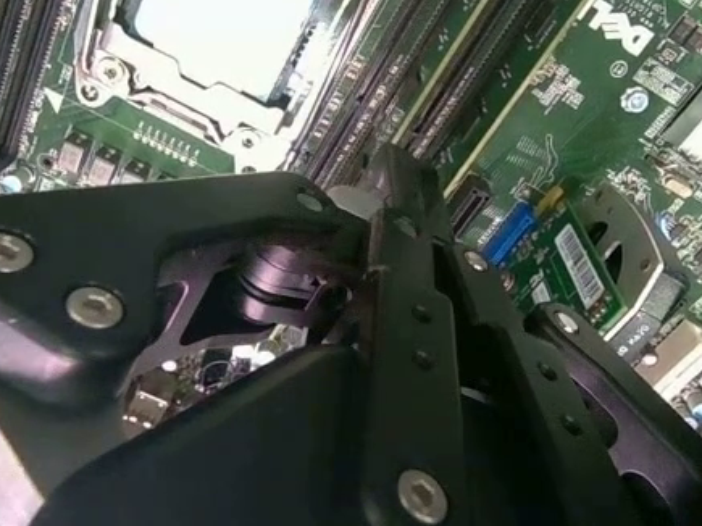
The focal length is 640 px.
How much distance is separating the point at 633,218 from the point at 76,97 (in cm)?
17.1

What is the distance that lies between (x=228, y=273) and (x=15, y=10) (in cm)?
13.0

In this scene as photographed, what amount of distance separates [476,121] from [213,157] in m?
0.087

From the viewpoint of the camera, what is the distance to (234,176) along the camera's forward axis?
112 millimetres

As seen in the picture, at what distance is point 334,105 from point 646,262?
101mm

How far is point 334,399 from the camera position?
8.2 centimetres

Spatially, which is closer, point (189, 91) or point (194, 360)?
point (189, 91)

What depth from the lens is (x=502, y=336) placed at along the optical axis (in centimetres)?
10.5

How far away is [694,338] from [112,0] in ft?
0.731

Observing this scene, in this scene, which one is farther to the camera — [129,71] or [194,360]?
[194,360]

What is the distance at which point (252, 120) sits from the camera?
0.646 ft

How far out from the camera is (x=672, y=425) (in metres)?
0.108

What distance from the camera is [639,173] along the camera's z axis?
20.6 cm

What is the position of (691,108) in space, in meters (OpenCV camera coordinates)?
(0.103, -0.047, 0.189)

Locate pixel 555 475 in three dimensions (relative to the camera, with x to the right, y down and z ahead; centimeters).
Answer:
(2.5, 2.5, 7.8)

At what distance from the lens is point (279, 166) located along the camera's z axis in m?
0.210

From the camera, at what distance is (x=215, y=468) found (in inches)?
2.61

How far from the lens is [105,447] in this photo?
69 millimetres

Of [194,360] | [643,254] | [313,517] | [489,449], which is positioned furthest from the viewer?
[194,360]

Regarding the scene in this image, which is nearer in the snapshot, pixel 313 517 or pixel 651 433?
pixel 313 517

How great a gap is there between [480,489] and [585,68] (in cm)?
14.9

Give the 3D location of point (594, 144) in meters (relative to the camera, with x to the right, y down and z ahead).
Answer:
(0.078, -0.038, 0.201)

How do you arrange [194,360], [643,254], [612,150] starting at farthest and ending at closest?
[194,360]
[612,150]
[643,254]
